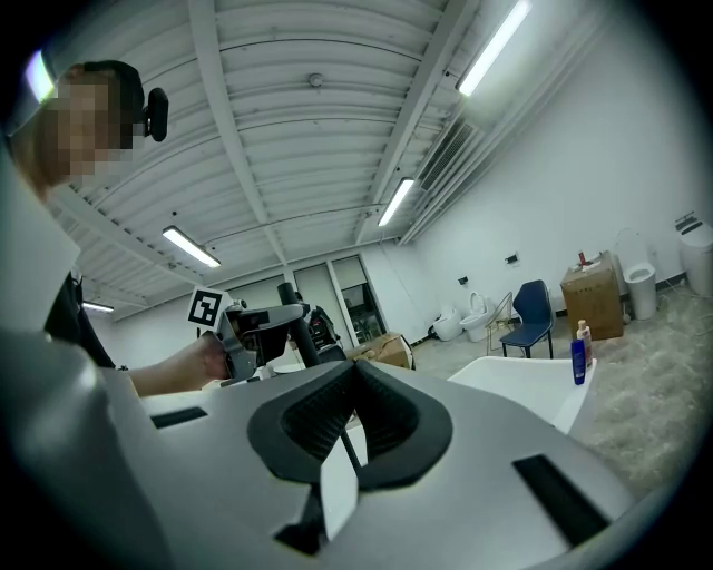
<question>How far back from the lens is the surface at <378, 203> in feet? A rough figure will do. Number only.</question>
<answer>8</answer>
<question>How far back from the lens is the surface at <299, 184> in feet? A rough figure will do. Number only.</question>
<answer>6</answer>
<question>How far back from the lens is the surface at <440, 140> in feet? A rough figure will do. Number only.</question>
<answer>5</answer>
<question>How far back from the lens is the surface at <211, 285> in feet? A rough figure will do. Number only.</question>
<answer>10</answer>
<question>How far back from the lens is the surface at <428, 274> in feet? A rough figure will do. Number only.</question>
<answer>13</answer>
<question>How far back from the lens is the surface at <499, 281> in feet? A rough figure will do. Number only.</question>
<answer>8</answer>
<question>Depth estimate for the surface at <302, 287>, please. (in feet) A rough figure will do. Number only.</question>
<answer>12</answer>
